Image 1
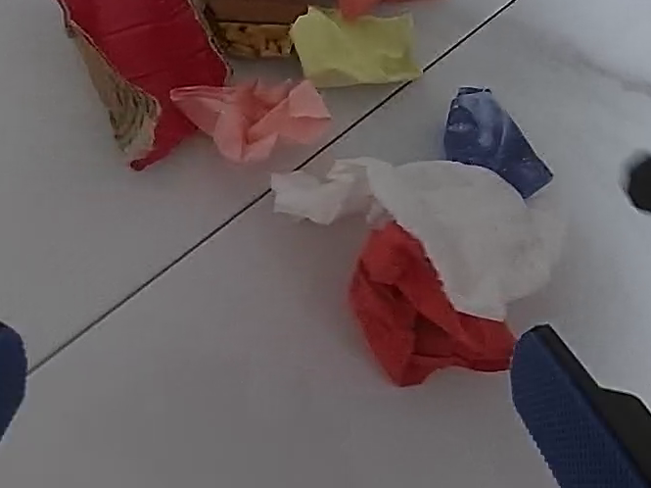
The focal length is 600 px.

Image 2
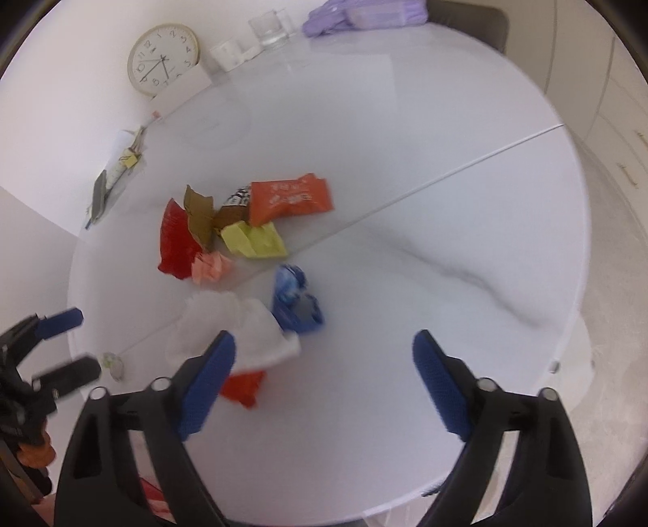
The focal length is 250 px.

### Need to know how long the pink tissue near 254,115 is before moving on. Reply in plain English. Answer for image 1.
The estimated length of the pink tissue near 254,115 is 2.1 inches.

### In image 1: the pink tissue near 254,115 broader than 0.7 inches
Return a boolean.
True

